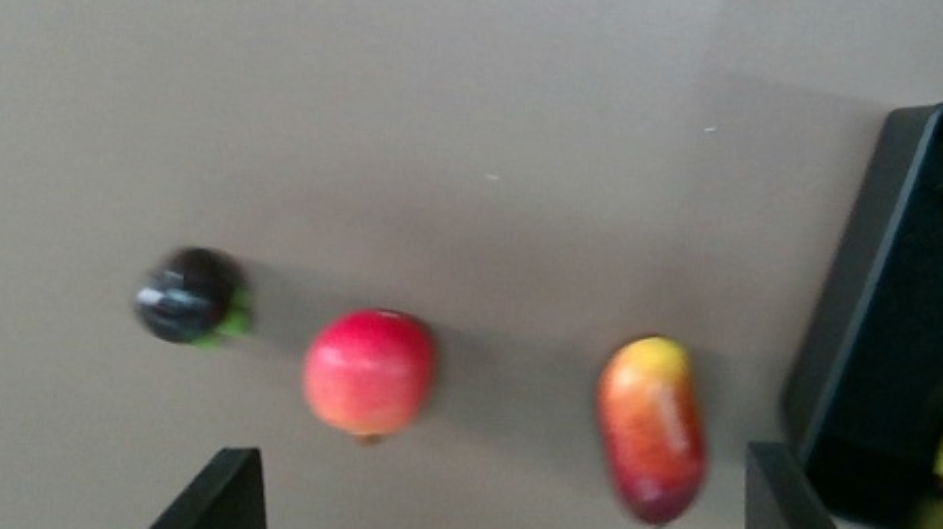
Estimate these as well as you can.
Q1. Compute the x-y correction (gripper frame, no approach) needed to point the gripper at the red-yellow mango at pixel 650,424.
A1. 2.6 inches right, 5.3 inches down

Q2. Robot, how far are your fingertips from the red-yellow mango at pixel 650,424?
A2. 14.3 inches

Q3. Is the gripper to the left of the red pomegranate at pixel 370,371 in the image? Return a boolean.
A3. false

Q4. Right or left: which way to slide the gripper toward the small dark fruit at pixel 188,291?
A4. left

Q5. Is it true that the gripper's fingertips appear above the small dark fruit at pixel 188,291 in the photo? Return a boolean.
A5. false

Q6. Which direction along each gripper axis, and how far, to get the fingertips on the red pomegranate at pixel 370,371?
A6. 4.2 inches left, 3.9 inches down, 12.8 inches forward

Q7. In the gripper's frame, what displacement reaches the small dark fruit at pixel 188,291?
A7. 8.9 inches left, 2.2 inches down, 13.6 inches forward

